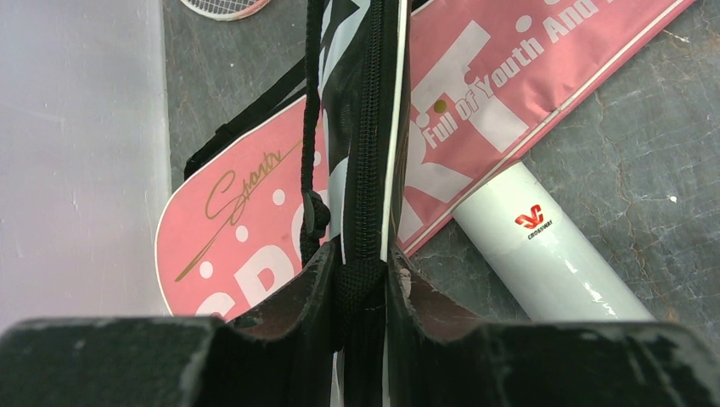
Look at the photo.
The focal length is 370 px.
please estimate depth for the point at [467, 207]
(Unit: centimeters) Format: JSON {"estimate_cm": 26.3}
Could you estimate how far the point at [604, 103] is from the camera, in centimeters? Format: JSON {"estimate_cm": 27.5}
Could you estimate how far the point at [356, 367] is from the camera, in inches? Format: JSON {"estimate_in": 4.4}
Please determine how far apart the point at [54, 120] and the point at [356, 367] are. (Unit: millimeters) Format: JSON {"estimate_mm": 484}
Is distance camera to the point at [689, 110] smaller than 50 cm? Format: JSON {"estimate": true}
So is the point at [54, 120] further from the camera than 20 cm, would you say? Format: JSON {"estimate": true}
